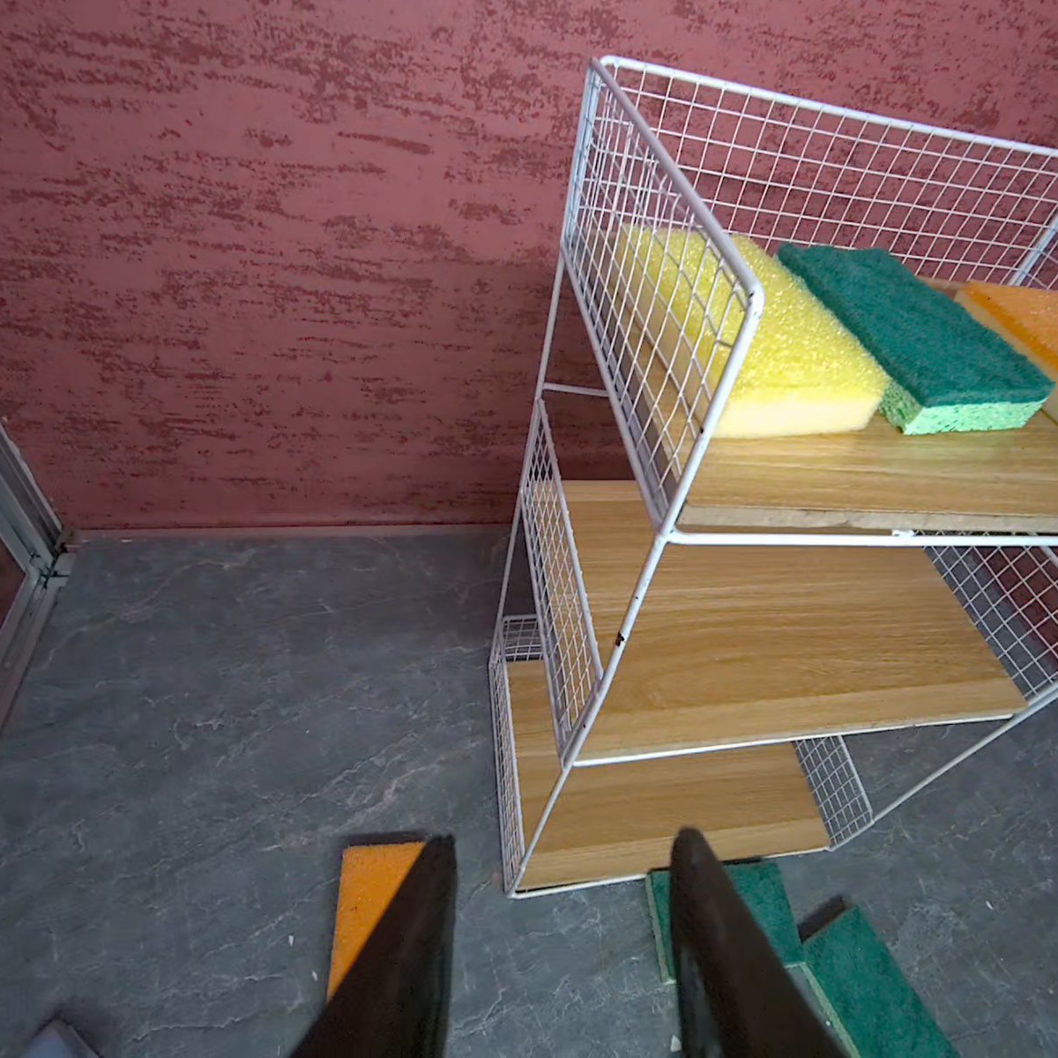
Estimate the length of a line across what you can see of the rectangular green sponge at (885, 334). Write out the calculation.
Physical size: about 12.6 cm
Edges: (779, 251), (1008, 429)
Apparent size = sqrt((1008 - 779)^2 + (429 - 251)^2) = 290 px
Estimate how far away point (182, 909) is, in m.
0.436
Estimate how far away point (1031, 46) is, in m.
0.470
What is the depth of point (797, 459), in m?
0.212
